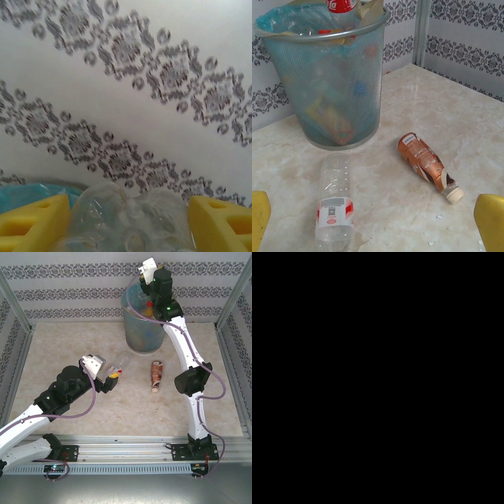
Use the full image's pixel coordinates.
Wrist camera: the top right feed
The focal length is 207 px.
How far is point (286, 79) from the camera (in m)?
0.388
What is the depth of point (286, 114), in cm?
63.7
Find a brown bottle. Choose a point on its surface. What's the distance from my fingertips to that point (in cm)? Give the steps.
Where the fingertips would meet: at (371, 203), depth ≈ 9.4 cm
Brown bottle: at (423, 163), depth ≈ 41.1 cm
Ahead = object depth − fingertip depth = 41.1 − 9.4 = 31.7 cm
Right of the fingertips ≈ 10.6 cm
Down from the fingertips ≈ 3.7 cm
Straight-line distance = √(ahead² + right² + down²) = √(31.7² + 10.6² + 3.7²) = 33.6 cm
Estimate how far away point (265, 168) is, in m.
0.484
